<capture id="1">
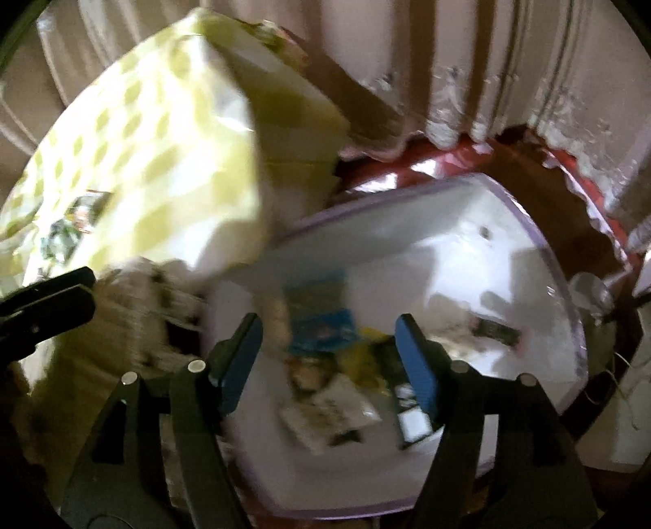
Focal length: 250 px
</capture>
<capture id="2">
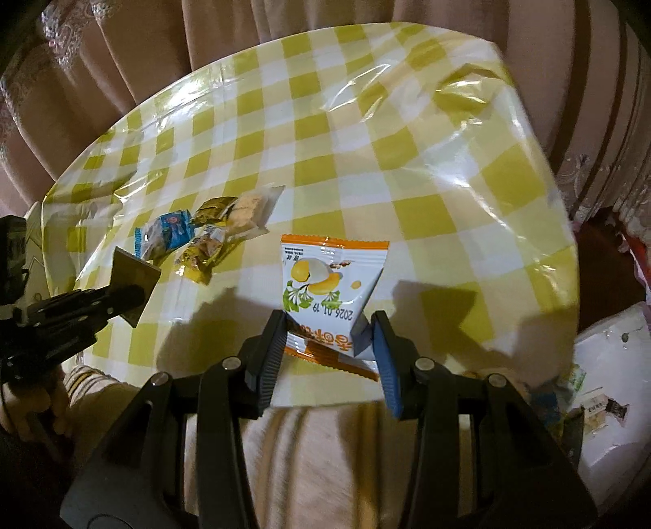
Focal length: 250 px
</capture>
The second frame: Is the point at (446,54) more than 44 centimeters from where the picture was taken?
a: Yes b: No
b

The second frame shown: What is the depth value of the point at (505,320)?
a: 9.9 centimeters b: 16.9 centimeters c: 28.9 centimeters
b

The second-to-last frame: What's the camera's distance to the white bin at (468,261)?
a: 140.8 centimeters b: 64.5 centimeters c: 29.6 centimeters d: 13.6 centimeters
c

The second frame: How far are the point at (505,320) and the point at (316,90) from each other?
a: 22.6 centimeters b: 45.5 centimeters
b

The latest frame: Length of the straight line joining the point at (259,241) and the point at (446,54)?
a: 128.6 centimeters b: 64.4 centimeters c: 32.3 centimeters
c

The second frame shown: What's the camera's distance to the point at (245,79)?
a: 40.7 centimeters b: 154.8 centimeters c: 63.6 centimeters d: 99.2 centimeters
a

